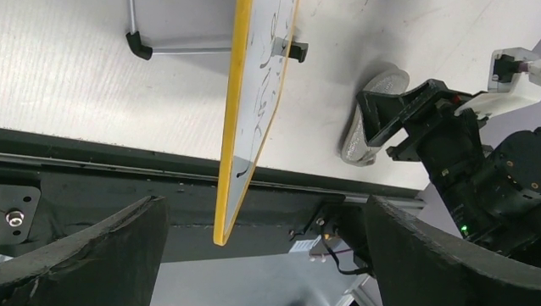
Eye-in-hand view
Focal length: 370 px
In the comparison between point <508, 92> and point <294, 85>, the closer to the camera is point <508, 92>.
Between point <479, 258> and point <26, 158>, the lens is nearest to point <479, 258>.
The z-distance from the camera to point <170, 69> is 326 mm.
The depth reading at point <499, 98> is 324 mm.
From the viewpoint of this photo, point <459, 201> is 340 mm away.
